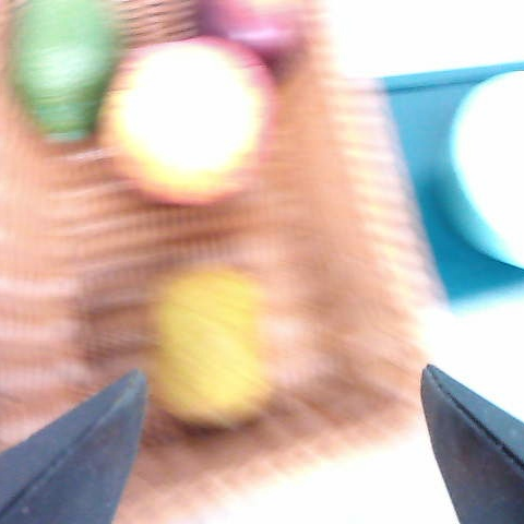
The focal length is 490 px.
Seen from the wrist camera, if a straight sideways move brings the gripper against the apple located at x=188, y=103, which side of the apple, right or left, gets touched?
right
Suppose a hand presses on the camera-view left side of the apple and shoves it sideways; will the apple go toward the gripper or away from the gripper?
toward the gripper
